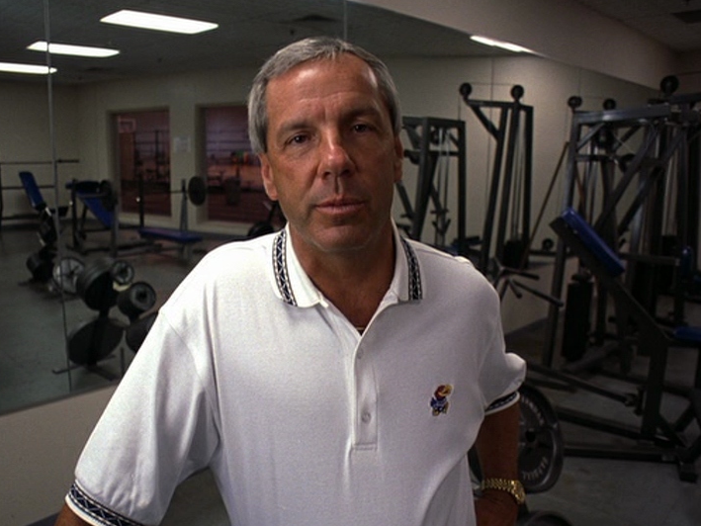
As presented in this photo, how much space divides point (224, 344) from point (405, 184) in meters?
4.02

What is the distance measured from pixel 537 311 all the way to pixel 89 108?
12.8 ft

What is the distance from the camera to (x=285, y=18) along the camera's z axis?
2.94m

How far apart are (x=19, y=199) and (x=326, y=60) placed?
208 centimetres

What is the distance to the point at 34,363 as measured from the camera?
284 centimetres

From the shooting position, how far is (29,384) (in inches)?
103

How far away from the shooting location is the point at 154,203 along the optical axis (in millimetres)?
3277

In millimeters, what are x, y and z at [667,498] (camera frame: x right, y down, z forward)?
(1337, 996, 2550)

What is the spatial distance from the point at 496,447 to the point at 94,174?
2.31 meters

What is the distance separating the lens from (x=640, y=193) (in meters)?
3.61

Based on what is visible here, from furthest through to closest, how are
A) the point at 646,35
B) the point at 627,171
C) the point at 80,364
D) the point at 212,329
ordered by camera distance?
the point at 646,35
the point at 627,171
the point at 80,364
the point at 212,329

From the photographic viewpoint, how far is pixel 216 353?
71cm

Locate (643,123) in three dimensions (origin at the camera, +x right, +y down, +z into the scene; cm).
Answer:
(179, -86, 368)

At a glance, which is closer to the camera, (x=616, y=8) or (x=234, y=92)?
(x=234, y=92)

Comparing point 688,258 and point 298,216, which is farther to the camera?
point 688,258

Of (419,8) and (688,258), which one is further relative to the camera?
(688,258)

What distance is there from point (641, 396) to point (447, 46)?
2.44 m

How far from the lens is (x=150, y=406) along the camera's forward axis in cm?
67

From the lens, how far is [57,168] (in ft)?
7.78

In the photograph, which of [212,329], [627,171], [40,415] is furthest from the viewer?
[627,171]

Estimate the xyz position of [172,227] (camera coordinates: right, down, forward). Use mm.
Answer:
(-1049, -207, 3393)

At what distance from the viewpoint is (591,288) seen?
4056 mm

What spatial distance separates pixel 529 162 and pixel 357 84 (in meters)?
3.88
